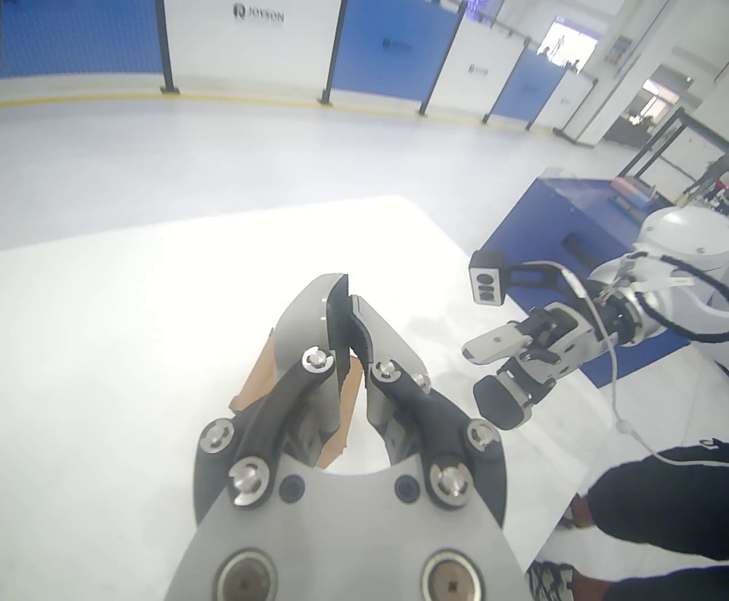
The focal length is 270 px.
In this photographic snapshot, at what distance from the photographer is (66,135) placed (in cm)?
146.9

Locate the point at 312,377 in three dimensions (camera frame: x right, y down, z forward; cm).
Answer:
(-1.2, 2.3, 8.2)

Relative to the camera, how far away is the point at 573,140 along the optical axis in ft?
14.431

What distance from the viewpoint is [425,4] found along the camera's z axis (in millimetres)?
2409

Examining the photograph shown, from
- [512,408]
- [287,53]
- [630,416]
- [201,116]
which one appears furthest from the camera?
[287,53]

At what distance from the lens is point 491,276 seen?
0.982 feet

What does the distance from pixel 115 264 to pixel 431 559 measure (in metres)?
0.436

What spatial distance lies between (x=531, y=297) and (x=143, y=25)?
297.3 centimetres

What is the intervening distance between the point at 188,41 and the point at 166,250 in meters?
2.695

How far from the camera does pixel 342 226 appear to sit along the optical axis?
51.3cm

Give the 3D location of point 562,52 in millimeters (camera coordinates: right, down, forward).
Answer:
(3445, -4106, 4048)

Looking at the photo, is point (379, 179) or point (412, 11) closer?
point (379, 179)

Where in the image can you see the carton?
(251, 379)

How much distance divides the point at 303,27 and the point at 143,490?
124.79 inches

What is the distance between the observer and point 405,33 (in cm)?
254.0

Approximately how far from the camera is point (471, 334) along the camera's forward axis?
0.433m

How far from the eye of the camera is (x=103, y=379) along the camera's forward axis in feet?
0.849

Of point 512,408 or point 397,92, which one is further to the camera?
point 397,92
